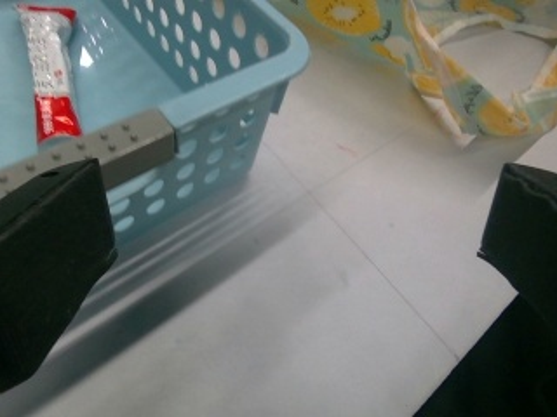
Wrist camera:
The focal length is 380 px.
the spot at pixel column 202, row 141 or the spot at pixel column 556, row 358 nearer camera = the spot at pixel column 202, row 141
nearer of the spot at pixel column 155, row 37 and the spot at pixel column 375, row 376 = the spot at pixel column 375, row 376
distance from camera to the spot at pixel column 237, row 143 = 173mm
the spot at pixel column 80, row 124 depth from viewpoint = 199mm
the spot at pixel column 237, row 143 → the spot at pixel column 80, row 124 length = 92mm
3D dist the spot at pixel column 556, row 358 to the spot at pixel column 328, row 311 = 114mm
the spot at pixel column 328, row 311 z distance from camera = 176mm
real distance the spot at pixel column 375, row 376 to the spot at pixel column 155, row 37 = 212mm
